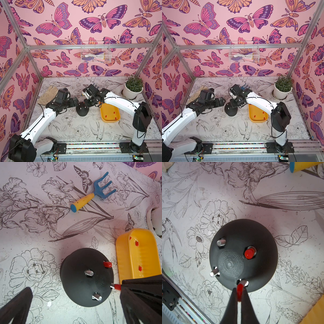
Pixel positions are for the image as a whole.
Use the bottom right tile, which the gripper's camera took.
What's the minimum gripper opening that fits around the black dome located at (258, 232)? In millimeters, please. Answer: 101
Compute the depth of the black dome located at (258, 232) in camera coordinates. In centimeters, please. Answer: 12.6
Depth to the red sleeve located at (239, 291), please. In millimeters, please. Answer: 93
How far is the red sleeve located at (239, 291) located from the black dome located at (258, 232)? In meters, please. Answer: 0.073
